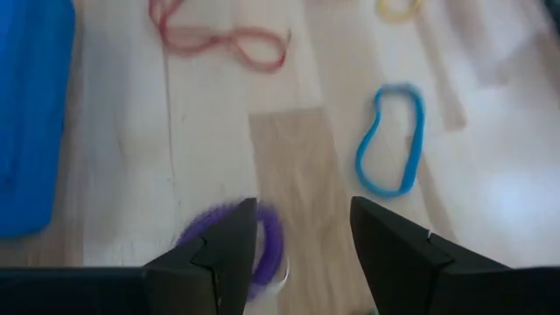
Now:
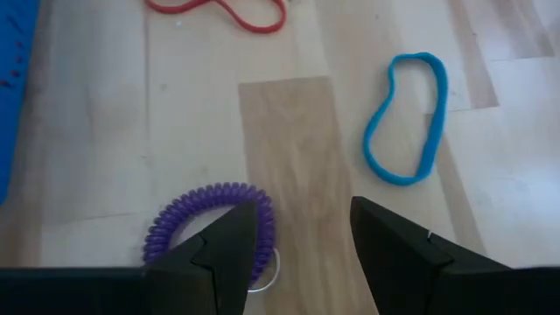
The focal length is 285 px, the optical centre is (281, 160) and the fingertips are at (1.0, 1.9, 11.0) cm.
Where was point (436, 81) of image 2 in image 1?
[415, 106]
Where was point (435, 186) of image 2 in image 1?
[417, 198]
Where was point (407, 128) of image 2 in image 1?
[391, 151]
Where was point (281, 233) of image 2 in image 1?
[288, 242]
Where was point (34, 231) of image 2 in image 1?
[76, 246]
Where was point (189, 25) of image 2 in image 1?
[203, 63]
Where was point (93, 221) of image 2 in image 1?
[126, 237]
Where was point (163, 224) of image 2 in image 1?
[186, 237]
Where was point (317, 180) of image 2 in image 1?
[318, 195]
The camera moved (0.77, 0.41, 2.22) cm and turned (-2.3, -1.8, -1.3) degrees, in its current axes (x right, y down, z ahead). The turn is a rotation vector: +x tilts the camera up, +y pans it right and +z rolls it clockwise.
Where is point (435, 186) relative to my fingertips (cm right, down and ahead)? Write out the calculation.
Same point in image 1: (417, 198)
Lens distortion: small
Without the rotation = (417, 198) rotated by (2.3, 1.8, 1.3) degrees = (427, 190)
Parallax in x = 427 - 435 = -8 px, too small to triangulate
Estimated depth ≈ 13.3 cm
Right of the camera = (x - centre x) * depth / focal length = (435 - 281) * 13.3 / 285 = 7.2 cm
Down from the camera = (y - centre y) * depth / focal length = (186 - 160) * 13.3 / 285 = 1.2 cm
From the fingertips = (right, down, depth) - fingertips = (7.2, 1.2, 13.3) - (1.0, 1.9, 11.0) = (6.2, -0.7, 2.3) cm
Would the fingertips close on that exact spot? no
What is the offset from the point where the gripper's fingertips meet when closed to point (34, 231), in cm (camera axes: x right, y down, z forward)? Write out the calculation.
Same point in image 1: (76, 246)
Lens distortion: small
Without the rotation = (76, 246) rotated by (2.3, 1.8, 1.3) degrees = (90, 228)
Parallax in x = 90 - 34 = 56 px
Pixels from centre = 90 - 281 = -191 px
Depth = (focal length * move right - pixels from centre * move ahead) / parallax = (285 * 0.77 - (-191) * 2.22) / 56 = (219.45 - (-424.02)) / 56 = 643.47 / 56 = 11.5 cm
Right of the camera = (x - centre x) * depth / focal length = (34 - 281) * 11.5 / 285 = -10.0 cm
Down from the camera = (y - centre y) * depth / focal length = (231 - 160) * 11.5 / 285 = 2.9 cm
From the fingertips = (right, down, depth) - fingertips = (-10.0, 2.9, 11.5) - (1.0, 1.9, 11.0) = (-11.0, 1.0, 0.5) cm
Would the fingertips close on that exact spot? no
